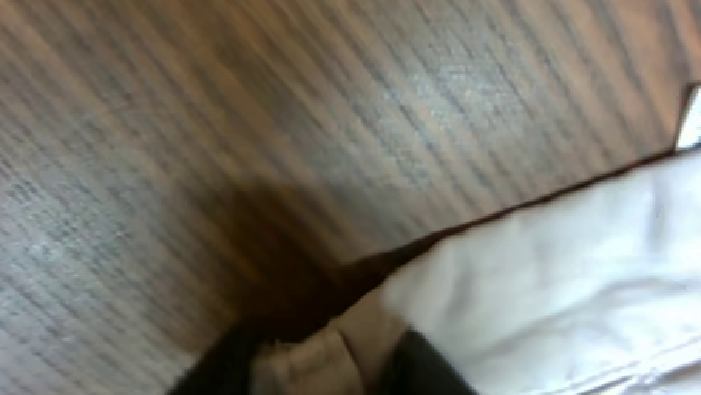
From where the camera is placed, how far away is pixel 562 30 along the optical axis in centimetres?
8.7

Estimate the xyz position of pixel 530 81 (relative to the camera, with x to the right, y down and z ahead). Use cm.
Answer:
(3.2, -2.1, 8.9)

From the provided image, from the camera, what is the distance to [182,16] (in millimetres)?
76

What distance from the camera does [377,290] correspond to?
9.3 centimetres

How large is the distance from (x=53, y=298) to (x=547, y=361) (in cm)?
9.3

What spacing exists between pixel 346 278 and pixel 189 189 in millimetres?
33

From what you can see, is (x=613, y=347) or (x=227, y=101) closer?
(x=227, y=101)

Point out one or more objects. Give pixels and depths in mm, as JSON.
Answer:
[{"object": "beige cloth", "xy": [636, 312], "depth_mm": 101}]

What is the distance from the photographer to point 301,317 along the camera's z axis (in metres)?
0.096

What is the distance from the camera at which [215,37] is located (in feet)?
0.255

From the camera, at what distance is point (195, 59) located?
0.078 m

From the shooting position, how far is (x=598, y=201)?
9.5 cm

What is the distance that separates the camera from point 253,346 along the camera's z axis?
0.094 metres

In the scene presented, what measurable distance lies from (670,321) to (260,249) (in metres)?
0.082

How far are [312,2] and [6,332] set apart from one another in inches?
3.10

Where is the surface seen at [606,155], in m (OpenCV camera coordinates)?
(0.048, -0.008, 0.097)

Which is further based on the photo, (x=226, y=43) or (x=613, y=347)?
(x=613, y=347)
